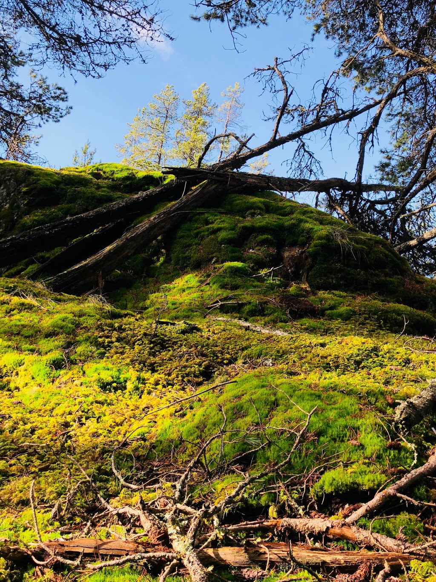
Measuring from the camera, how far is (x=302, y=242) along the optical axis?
8.24 m

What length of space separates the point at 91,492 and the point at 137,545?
2.78ft

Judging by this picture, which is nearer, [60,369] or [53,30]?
[60,369]

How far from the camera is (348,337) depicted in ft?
16.1

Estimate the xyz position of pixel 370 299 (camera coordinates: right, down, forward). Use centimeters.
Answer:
(312, 17, 693)

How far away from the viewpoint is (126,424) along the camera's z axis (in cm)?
334

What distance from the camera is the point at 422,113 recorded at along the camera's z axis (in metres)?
9.94

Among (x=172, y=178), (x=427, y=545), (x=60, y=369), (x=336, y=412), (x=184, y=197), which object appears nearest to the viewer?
(x=427, y=545)

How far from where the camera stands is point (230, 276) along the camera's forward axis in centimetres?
742

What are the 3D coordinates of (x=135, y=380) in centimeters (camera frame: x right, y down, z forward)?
(-100, 108, 410)

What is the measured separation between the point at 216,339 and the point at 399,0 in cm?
1031

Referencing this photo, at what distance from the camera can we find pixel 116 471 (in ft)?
8.39

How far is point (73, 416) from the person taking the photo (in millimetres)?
3361

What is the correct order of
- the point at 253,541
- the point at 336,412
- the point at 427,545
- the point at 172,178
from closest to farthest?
the point at 427,545
the point at 253,541
the point at 336,412
the point at 172,178

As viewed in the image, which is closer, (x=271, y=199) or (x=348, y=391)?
(x=348, y=391)

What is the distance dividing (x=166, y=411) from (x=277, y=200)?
8.29 meters

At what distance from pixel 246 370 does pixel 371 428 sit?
66.8 inches

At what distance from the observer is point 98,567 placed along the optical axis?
5.44ft

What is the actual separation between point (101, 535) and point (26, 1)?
8927 mm

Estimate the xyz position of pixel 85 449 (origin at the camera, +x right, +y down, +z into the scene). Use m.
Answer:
(-1.15, 1.38, 2.94)

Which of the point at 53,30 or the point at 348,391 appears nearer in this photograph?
the point at 348,391

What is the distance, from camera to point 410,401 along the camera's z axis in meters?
2.70

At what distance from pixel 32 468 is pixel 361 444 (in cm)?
257
